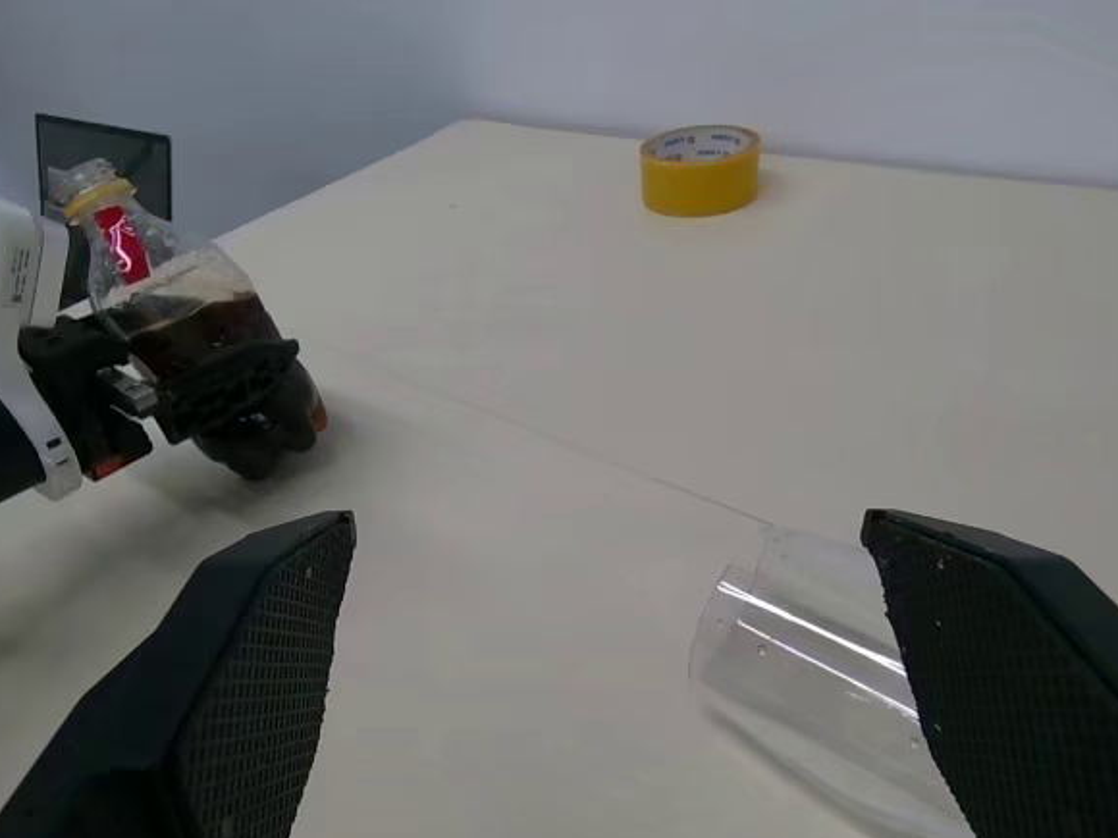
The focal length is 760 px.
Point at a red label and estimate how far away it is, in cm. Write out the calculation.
Position in the image: (114, 226)
Edge pixels: (107, 209), (141, 277)
Span in the image = √((141 - 107)² + (277 - 209)²) = 76 px
Real span ≈ 3.1 cm
Distance from the camera = focal length · real span / span in the image = 760 · 3.1 / 76 = 31.0 cm
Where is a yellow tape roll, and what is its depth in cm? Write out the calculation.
Position in the image: (702, 168)
Edge pixels: (642, 171), (756, 171)
Span in the image = 756 - 642 = 114 px
Real span ≈ 7.8 cm
Distance from the camera = focal length · real span / span in the image = 760 · 7.8 / 114 = 52.0 cm
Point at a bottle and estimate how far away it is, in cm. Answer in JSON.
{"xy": [166, 289], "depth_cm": 31.3}
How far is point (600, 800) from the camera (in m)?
0.23
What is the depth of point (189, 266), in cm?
32.3
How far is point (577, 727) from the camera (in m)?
0.25
